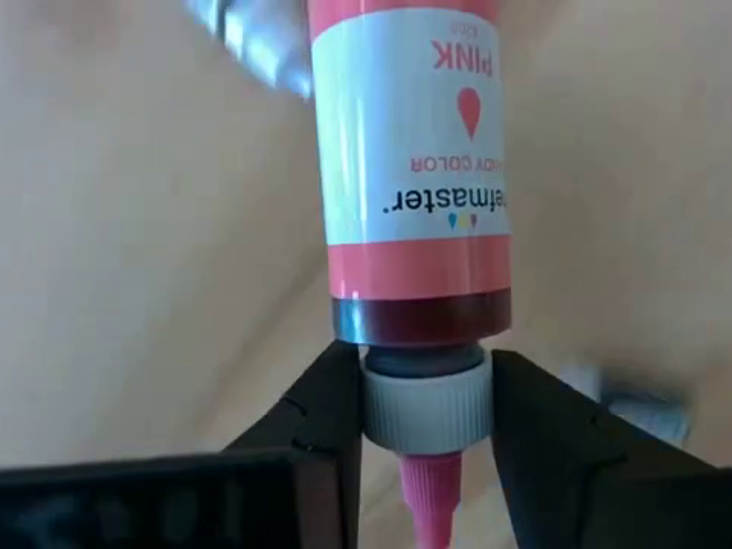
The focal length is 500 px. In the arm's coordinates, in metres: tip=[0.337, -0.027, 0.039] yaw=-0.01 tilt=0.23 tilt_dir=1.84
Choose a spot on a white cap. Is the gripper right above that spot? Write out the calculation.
White cap: at (427, 412)
Where the gripper would land: (438, 365)
Error right in the picture ≈ -0.003 m
Error up in the picture ≈ 0.002 m
Picture right, in the arm's axes = (cos(yaw), sin(yaw)) = (cos(-0.01), sin(-0.01)) = (1.000, -0.010)
Picture up, in the arm's axes = (-sin(yaw), cos(yaw)) = (0.010, 1.000)
Move = error right · picture right + error up · picture up = -0.003 · (1.000, -0.010) + 0.002 · (0.010, 1.000) = (-0.003, 0.002) m
Goal = tip + move = (0.337, -0.027) + (-0.003, 0.002) = (0.334, -0.025) m
Length of the move = √((-0.003)² + 0.002²) = 0.004 m
Lined up (within 0.02 m)? 0.004 < 0.02, so yes
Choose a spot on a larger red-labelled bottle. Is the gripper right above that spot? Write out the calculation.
Larger red-labelled bottle: at (404, 52)
Where the gripper would land: (438, 365)
Error right in the picture ≈ -0.007 m
Error up in the picture ≈ 0.057 m
Picture right, in the arm's axes = (cos(yaw), sin(yaw)) = (cos(-0.01), sin(-0.01)) = (1.000, -0.010)
Picture up, in the arm's axes = (-sin(yaw), cos(yaw)) = (0.010, 1.000)
Move = error right · picture right + error up · picture up = -0.007 · (1.000, -0.010) + 0.057 · (0.010, 1.000) = (-0.006, 0.057) m
Goal = tip + move = (0.337, -0.027) + (-0.006, 0.057) = (0.331, 0.030) m
Length of the move = √((-0.006)² + 0.057²) = 0.057 m
Lined up (within 0.02 m)? 0.057 ≥ 0.02, so no
